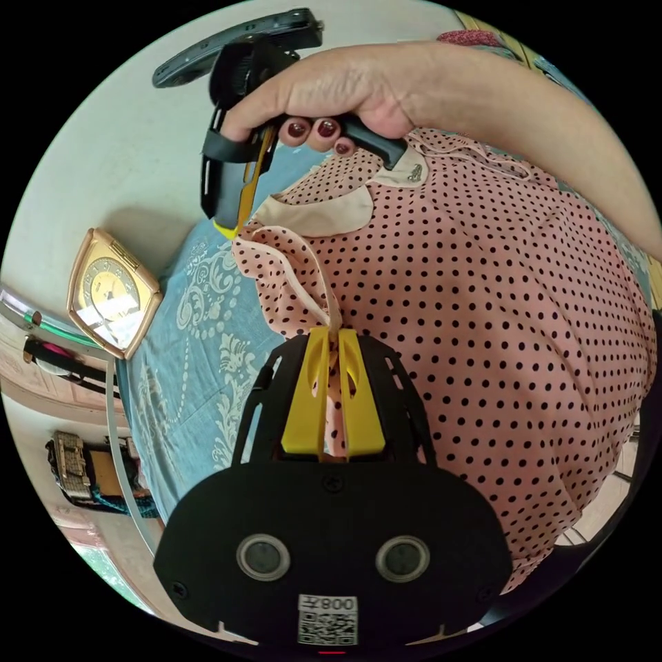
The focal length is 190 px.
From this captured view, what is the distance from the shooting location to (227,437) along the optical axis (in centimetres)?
26.1

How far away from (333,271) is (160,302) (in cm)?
63.3

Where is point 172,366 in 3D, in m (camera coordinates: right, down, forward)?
(-0.397, 0.072, 0.377)

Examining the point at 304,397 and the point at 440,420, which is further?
the point at 440,420

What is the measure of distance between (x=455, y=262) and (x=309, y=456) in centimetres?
23.9

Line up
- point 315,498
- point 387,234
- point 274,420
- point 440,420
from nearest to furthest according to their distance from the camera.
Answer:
point 315,498, point 274,420, point 440,420, point 387,234

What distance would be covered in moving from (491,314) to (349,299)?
0.534 feet

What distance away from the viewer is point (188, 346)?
36.0cm

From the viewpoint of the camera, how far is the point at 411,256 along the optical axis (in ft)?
0.708

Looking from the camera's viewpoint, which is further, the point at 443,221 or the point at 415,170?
the point at 415,170

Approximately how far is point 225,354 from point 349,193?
1.140 ft

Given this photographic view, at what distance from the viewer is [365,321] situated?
217mm

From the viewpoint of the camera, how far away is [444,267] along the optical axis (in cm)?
19.5

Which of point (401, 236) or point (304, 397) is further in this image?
point (401, 236)

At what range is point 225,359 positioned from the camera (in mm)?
299

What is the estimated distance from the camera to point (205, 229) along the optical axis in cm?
48.0

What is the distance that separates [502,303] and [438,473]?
20.4 centimetres

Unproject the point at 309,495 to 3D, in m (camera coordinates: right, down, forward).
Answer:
(-0.006, 0.044, 0.043)

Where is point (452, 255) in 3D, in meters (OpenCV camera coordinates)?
(0.143, -0.097, 0.193)

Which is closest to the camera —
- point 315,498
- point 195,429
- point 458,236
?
point 315,498

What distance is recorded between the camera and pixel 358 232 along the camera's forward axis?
254 millimetres

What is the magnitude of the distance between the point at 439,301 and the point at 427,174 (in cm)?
23.7

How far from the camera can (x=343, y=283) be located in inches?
9.46
